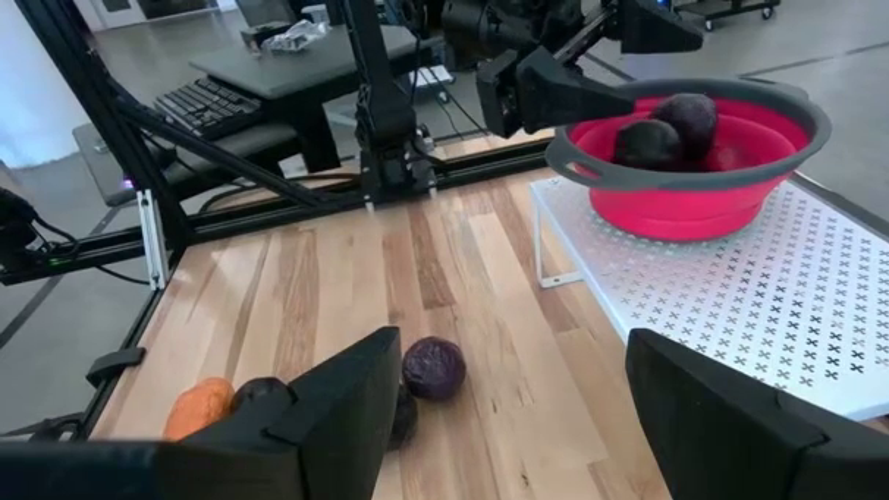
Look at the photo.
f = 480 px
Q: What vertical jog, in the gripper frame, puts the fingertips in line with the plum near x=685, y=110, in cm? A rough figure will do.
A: 4 centimeters up
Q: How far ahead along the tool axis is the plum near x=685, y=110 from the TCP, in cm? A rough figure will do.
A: 31 centimeters
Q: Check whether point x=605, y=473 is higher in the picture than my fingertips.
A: No
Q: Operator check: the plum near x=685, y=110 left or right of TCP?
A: Right
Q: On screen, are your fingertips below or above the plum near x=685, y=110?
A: Below
